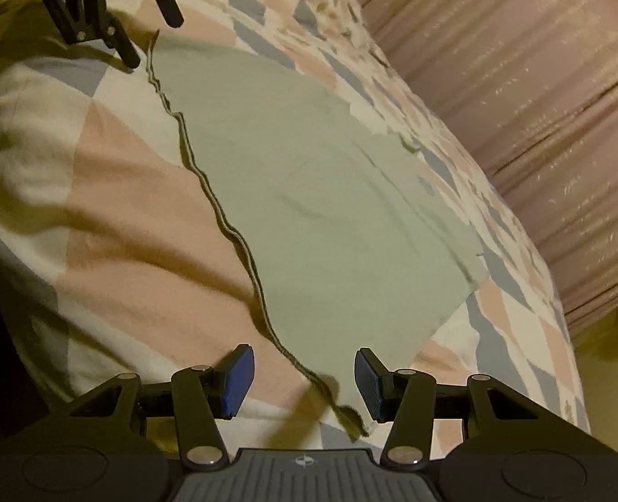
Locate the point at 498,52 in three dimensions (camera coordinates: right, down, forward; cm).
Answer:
(106.0, -115.4, 148.3)

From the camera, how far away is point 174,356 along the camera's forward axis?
12.7 centimetres

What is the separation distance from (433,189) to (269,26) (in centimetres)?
40.7

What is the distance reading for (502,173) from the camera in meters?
1.70

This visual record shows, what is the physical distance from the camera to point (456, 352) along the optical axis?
0.27 m

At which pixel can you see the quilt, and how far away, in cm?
(96, 190), 14.0 cm

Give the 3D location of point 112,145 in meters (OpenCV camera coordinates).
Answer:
(-0.106, -0.060, 0.158)

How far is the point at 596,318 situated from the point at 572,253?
1.504 feet

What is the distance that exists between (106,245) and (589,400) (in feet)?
7.71

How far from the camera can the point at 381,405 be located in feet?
0.30

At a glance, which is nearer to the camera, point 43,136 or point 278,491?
point 278,491

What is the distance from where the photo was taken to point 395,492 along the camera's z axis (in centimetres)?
4.4

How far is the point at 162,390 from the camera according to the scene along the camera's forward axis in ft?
0.27

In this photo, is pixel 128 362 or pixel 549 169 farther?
pixel 549 169

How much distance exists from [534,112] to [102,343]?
2106 mm

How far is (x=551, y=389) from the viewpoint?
47.3 centimetres

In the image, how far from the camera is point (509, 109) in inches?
61.95

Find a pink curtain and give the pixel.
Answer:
(557, 108)

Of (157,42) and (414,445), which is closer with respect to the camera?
(414,445)

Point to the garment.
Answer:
[322, 190]
